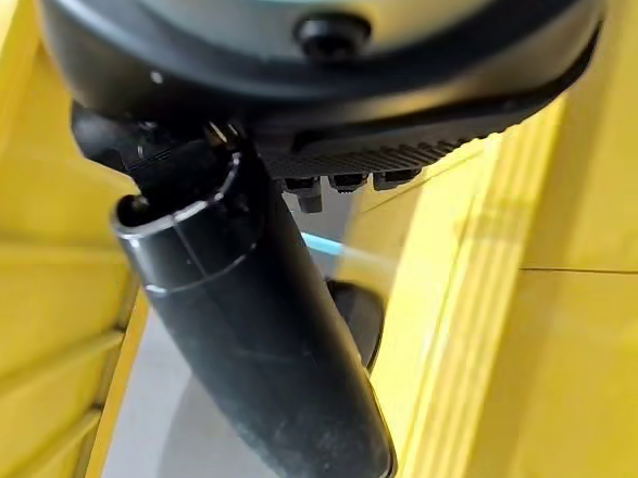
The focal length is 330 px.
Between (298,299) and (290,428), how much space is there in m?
0.032

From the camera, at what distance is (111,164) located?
0.062m

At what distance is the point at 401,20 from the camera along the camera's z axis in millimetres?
46

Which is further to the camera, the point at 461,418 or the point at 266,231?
the point at 461,418

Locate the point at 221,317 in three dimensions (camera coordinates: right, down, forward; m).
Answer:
(-0.019, 0.015, 0.061)

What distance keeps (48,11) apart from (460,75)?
59 millimetres

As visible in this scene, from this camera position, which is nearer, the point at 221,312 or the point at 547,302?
the point at 221,312

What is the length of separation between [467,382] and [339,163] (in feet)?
0.646

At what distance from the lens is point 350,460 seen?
80 mm

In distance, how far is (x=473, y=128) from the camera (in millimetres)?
63

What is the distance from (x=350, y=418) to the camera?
77 millimetres

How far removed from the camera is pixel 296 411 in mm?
71

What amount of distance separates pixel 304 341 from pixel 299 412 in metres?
0.018

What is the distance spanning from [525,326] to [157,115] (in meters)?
0.272

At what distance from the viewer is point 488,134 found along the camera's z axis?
6.6 cm

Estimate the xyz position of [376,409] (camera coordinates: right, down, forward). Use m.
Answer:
(0.015, 0.045, 0.085)

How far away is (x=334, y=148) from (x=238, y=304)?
0.036m

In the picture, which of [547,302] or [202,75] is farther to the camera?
[547,302]

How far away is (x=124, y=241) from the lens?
57 millimetres

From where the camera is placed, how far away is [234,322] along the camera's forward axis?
2.42 inches

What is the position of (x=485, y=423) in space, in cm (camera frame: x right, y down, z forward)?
(11.8, 13.2, 23.1)
